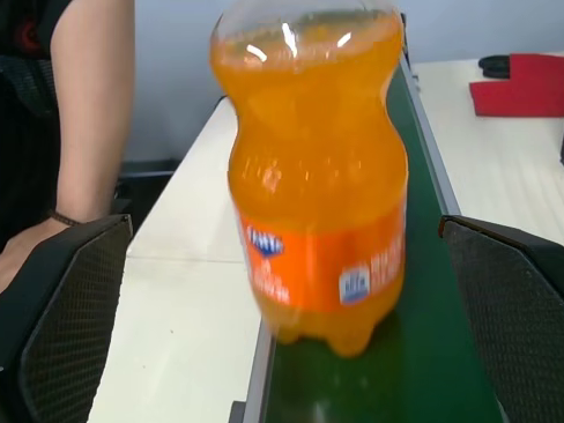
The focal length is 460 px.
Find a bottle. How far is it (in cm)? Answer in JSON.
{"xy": [306, 45], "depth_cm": 13.0}
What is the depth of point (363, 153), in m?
0.147
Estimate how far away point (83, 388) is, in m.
0.073
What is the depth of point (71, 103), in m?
0.474
